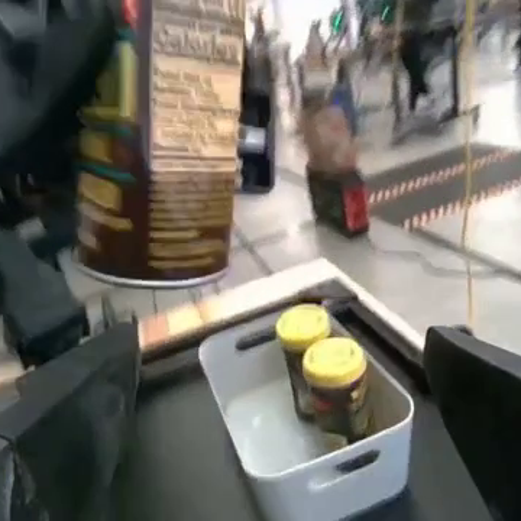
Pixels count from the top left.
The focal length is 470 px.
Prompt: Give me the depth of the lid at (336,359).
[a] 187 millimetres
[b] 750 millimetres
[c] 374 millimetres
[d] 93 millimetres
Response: c

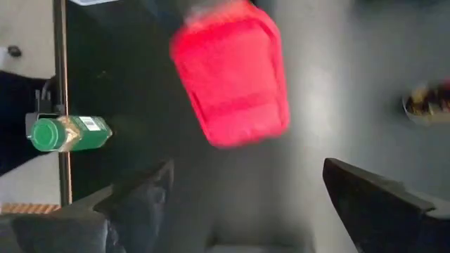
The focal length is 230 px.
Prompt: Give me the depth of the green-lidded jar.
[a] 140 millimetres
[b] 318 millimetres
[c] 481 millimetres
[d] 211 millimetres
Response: b

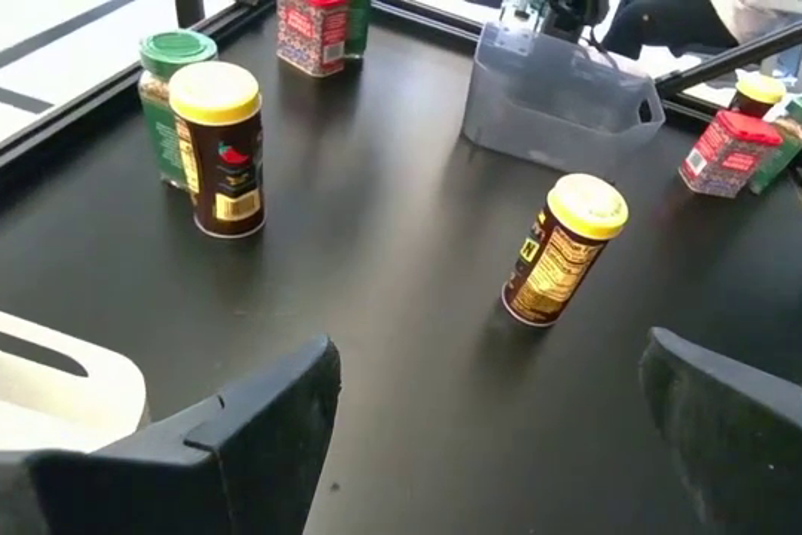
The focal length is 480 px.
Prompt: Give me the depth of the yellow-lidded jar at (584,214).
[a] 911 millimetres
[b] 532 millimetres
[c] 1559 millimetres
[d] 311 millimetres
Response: d

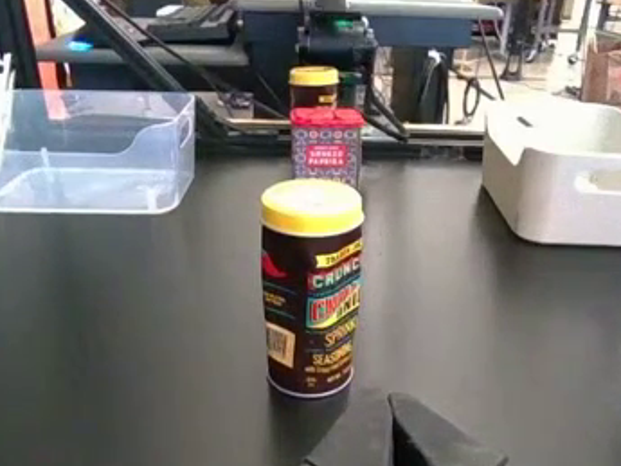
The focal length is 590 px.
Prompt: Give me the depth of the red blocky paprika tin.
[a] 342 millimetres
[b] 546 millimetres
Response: b

